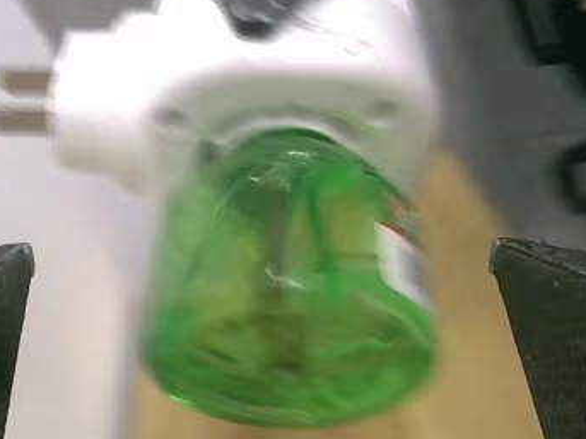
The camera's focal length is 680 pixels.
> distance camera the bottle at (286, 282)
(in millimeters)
It's 94 millimeters away.
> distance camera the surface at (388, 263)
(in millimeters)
It's 95 millimeters away.
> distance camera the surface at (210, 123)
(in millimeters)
It's 112 millimeters away.
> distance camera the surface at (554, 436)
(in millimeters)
It's 91 millimeters away.
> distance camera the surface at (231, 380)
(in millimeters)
It's 100 millimeters away.
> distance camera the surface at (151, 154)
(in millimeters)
It's 116 millimeters away.
